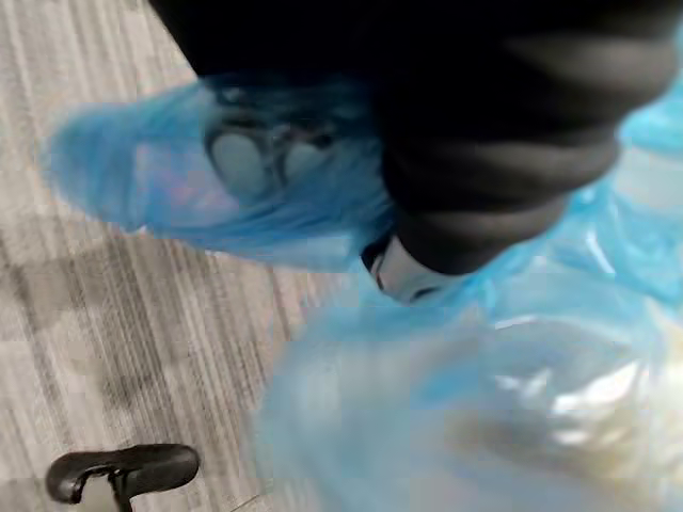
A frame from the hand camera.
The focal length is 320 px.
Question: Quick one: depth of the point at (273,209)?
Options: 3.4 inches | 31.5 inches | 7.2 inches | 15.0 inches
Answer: 3.4 inches

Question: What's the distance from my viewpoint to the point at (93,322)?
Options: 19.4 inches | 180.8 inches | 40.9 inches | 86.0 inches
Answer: 19.4 inches

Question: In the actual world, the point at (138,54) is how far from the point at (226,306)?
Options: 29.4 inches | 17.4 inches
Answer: 17.4 inches

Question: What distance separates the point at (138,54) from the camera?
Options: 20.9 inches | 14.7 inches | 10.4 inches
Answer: 20.9 inches

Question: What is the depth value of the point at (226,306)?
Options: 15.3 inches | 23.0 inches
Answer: 23.0 inches

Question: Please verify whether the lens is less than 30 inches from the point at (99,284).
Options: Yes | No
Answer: Yes

